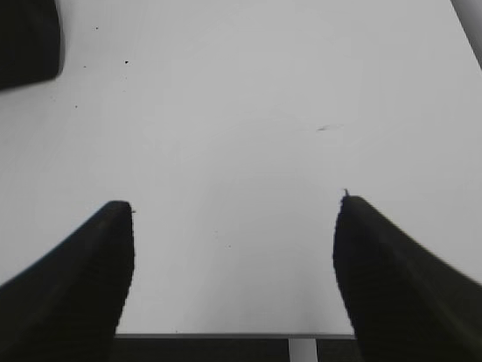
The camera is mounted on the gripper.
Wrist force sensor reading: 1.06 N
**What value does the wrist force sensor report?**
The wrist force sensor reports 1.06 N.

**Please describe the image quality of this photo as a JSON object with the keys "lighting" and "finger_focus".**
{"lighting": "adequate", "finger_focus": "blurry"}

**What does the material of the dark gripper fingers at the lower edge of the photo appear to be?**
Black plastic or rubber

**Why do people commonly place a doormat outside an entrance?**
People commonly place a doormat outside an entrance so that visitors can wipe dirt and moisture from their shoes.

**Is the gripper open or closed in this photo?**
Open

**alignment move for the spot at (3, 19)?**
left 19.5 cm, up 1.5 cm

